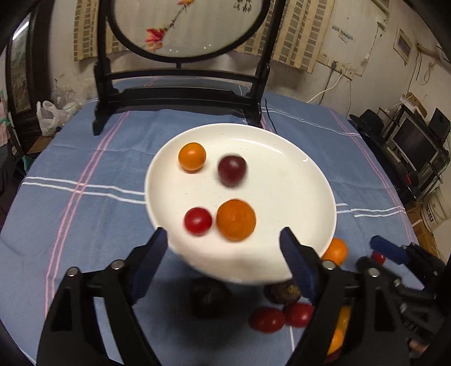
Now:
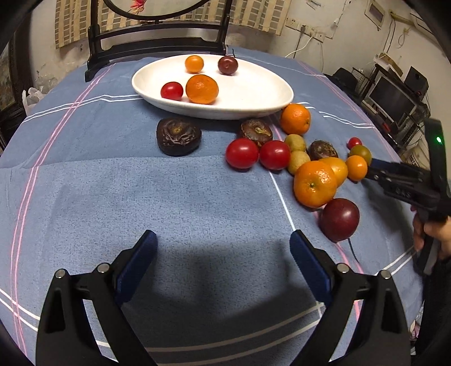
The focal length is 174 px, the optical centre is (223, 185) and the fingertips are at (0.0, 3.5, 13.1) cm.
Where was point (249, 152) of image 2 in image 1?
[277, 324]
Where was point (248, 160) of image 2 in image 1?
[274, 329]
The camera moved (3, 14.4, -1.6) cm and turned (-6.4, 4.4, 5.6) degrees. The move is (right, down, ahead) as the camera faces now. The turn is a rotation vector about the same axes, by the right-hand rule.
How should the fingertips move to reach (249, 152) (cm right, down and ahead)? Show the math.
Same point in image 1: (277, 324)
Lens distortion: too large to triangulate
Depth by eye ≈ 15.2 cm
Right of the camera ≈ 2.4 cm
Down from the camera ≈ -3.0 cm
Offset = (right, down, depth) − fingertips = (2.4, -3.0, 15.2) − (0.0, 3.5, 13.1) = (2.4, -6.5, 2.1) cm
Would the fingertips close on that exact spot? no
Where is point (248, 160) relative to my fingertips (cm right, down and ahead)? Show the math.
Same point in image 1: (274, 329)
Lens distortion: too large to triangulate
Depth by eye ≈ 15.3 cm
Right of the camera = (x − centre x) × depth ÷ focal length = (248 − 223) × 15.3 ÷ 174 = 2.2 cm
Down from the camera = (y − centre y) × depth ÷ focal length = (160 − 185) × 15.3 ÷ 174 = -2.2 cm
Offset = (right, down, depth) − fingertips = (2.2, -2.2, 15.3) − (0.0, 3.5, 13.1) = (2.2, -5.7, 2.2) cm
Would the fingertips close on that exact spot? no
